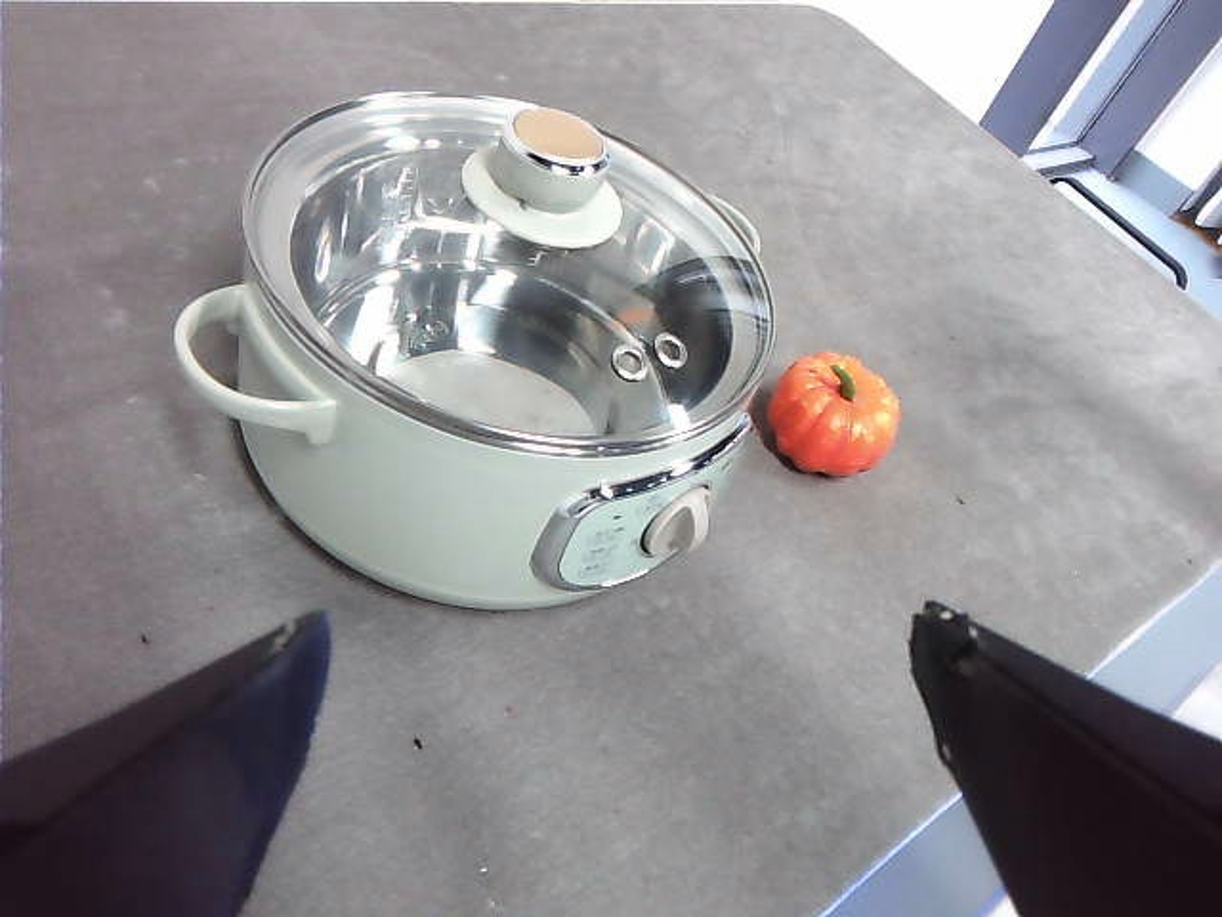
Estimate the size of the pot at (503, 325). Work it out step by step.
Real size ≈ 22.7 cm
Edges: (244, 229), (726, 477)
Size in pixels = √((726 - 244)² + (477 - 229)²) = 542 px
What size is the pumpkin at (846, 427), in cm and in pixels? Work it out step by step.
Real size ≈ 8.1 cm
Edges: (781, 380), (885, 455)
Size in pixels = √((885 - 781)² + (455 - 380)²) = 128 px
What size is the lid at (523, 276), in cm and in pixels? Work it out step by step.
Real size ≈ 24.2 cm
Edges: (245, 207), (769, 338)
Size in pixels = √((769 - 245)² + (338 - 207)²) = 540 px
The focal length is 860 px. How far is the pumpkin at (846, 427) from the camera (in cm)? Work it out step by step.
Distance = focal length × real size / size in pixels = 860 × 8.1 / 128 = 54.4 cm
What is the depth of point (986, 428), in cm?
64.8
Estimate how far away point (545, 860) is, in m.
0.364
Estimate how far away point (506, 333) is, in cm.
52.4
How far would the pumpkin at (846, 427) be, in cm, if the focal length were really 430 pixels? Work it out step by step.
Distance = focal length × real size / size in pixels = 430 × 8.1 / 128 = 27.2 cm
